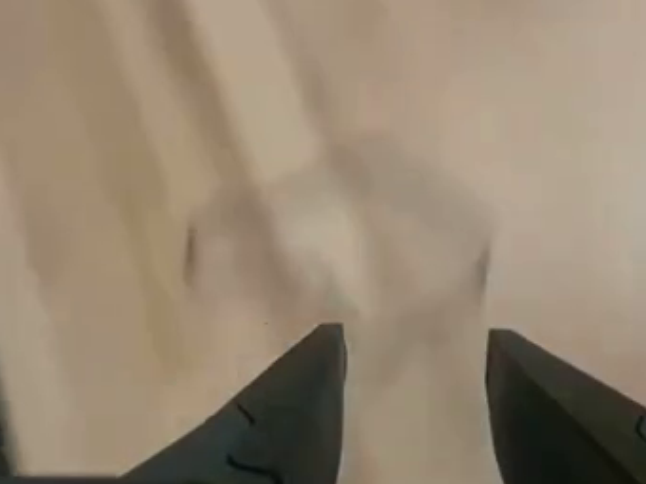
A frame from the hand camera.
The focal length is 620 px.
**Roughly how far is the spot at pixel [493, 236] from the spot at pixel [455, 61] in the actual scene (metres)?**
around 0.079 m

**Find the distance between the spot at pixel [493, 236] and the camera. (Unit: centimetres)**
around 25.1 cm

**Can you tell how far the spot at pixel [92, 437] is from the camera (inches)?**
around 12.4 in

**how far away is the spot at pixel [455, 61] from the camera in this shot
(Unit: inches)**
around 10.5 in

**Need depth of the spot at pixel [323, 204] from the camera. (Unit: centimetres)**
around 28.2 cm

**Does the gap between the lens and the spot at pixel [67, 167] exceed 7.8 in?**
yes

